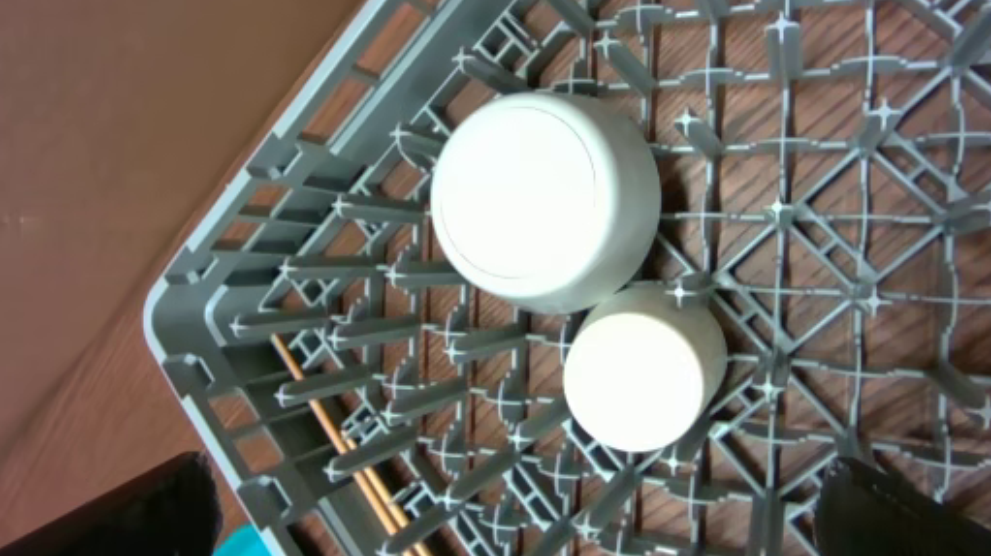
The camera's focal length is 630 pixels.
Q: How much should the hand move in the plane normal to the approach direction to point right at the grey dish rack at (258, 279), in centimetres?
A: 18.7 cm to the left, 13.1 cm down
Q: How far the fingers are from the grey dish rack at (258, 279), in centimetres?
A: Approximately 40.4 cm
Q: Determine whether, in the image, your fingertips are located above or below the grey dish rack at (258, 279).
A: Below
